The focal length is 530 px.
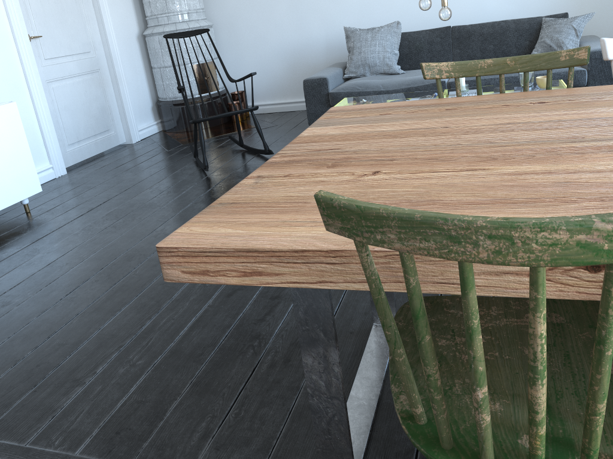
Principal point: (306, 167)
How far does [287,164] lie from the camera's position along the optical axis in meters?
1.16

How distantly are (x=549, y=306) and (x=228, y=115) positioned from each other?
3.12m

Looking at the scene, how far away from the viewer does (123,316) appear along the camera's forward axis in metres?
2.04

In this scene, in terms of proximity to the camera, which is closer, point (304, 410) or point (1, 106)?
point (304, 410)

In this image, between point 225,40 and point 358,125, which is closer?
point 358,125

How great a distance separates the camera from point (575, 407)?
2.43ft

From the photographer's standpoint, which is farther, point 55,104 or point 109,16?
point 109,16

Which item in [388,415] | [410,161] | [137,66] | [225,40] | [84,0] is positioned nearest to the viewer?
[410,161]

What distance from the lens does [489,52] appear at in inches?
180

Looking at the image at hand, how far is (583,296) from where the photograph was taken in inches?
24.4

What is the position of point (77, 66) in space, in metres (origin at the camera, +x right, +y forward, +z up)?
(-2.05, 4.71, 0.90)

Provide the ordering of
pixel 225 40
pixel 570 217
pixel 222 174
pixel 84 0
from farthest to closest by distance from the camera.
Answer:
pixel 225 40 → pixel 84 0 → pixel 222 174 → pixel 570 217

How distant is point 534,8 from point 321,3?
2003 millimetres

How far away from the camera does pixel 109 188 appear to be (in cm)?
381

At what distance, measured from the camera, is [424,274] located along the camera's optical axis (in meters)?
0.67

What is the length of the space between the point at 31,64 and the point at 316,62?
2682mm

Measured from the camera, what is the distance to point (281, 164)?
45.7 inches

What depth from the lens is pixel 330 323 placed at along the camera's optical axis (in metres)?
1.06

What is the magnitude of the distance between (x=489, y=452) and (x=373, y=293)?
0.81 ft

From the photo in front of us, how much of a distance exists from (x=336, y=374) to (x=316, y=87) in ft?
11.5

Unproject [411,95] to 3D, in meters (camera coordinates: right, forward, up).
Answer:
(2.17, 10.90, 1.47)

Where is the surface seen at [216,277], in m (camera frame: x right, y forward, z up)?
(-0.13, 0.78, -0.16)

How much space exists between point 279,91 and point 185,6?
1.30 m
